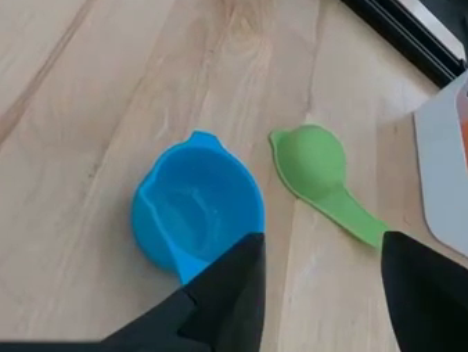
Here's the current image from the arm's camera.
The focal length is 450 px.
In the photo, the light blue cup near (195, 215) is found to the left of the gripper.
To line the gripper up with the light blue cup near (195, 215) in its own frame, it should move 6 cm left and 6 cm down.
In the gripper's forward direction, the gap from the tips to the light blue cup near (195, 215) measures 15 cm.
